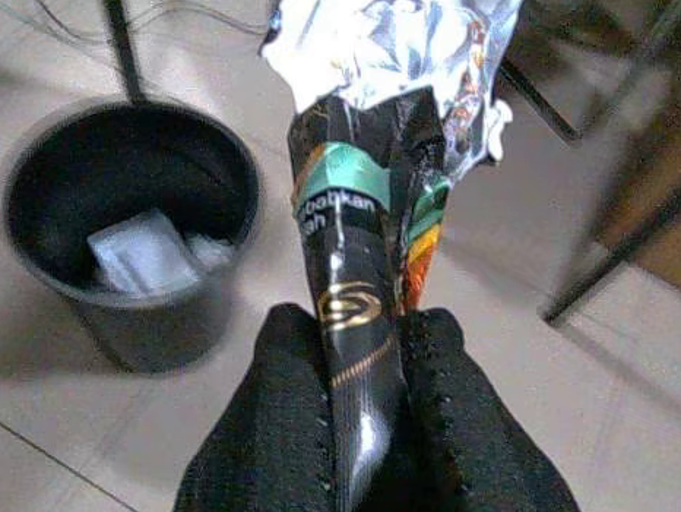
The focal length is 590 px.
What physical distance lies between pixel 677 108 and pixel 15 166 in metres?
0.882

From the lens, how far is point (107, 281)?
2.415 ft

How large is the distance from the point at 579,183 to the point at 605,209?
0.197ft

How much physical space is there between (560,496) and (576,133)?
1.083 metres

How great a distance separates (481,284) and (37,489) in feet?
2.108

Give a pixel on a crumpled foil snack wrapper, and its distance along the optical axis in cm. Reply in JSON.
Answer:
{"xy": [390, 27], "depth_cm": 11.2}

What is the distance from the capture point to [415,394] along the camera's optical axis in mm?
76

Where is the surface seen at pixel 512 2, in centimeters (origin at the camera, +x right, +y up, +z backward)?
(3.3, 4.9, -12.0)

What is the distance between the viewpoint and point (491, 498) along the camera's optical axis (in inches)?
2.32

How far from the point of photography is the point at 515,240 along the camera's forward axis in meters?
0.933

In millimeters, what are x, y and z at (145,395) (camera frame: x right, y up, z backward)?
(-246, -176, -734)

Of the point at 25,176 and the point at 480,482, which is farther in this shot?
the point at 25,176

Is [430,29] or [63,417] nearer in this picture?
[430,29]

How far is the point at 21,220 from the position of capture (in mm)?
568

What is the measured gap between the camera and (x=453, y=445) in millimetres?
64

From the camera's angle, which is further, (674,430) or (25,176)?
(674,430)

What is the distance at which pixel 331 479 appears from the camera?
61 millimetres

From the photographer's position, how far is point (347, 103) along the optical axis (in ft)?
0.342
